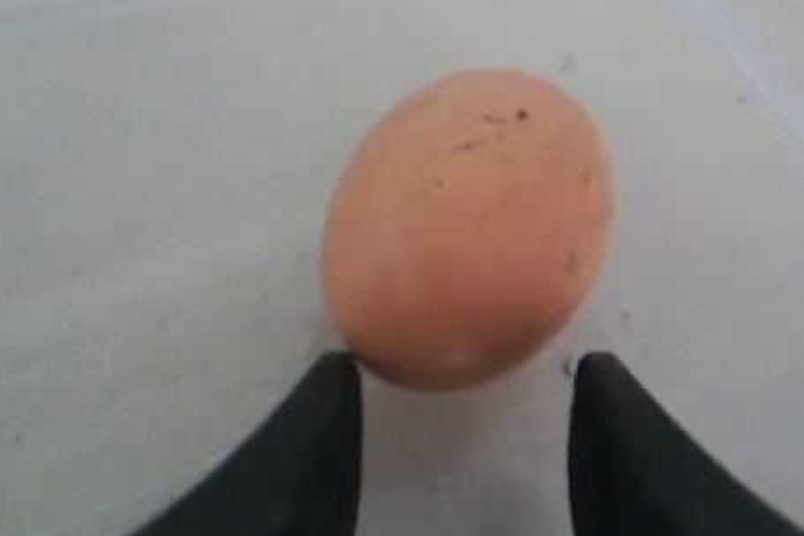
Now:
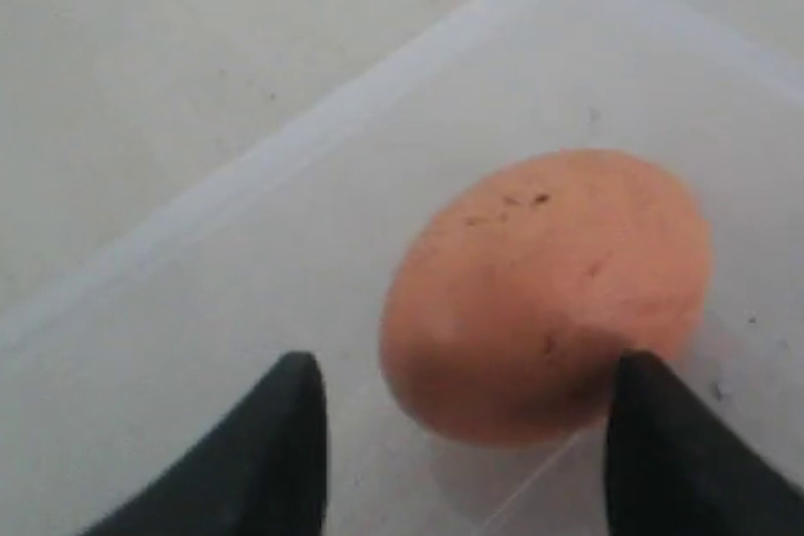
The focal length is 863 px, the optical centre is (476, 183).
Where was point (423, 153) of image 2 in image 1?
[388, 39]
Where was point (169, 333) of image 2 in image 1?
[63, 104]
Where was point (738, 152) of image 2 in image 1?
[680, 160]
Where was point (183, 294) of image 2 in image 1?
[92, 72]
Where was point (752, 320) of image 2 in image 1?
[638, 313]
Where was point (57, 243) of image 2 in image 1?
out of view
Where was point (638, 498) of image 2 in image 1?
on the gripper
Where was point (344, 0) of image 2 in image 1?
out of view
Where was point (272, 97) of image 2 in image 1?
out of view
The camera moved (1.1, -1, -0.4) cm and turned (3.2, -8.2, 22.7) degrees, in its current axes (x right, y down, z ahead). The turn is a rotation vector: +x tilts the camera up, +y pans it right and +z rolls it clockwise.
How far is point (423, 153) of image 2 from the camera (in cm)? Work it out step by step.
Match in image 1: (388, 39)
Lens distortion: small
Corrected for the turn = (388, 39) rotated by (-3.2, 8.2, -22.7) degrees = (470, 108)
Shift in x = 470 - 423 = 47 px
Pixels from centre = 470 - 476 = -6 px
Depth = (focal length × move right - pixels from centre × move ahead) / shift = (863 × 1.1 - (-6) × (-0.4)) / 47 = (949.3 - 2.4) / 47 = 946.9 / 47 = 20.1 cm
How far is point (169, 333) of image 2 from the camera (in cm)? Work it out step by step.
Match in image 1: (63, 104)
Lens distortion: small
Corrected for the turn = (63, 104) rotated by (-3.2, 8.2, -22.7) degrees = (213, 287)
Shift in y = 287 - 333 = -46 px
Pixels from centre = 287 - 183 = 104 px
Depth = (focal length × move down - pixels from centre × move ahead) / shift = (863 × (-1) - 104 × (-0.4)) / (-46) = (-863 - (-41.6)) / (-46) = -821.4 / (-46) = 17.9 cm
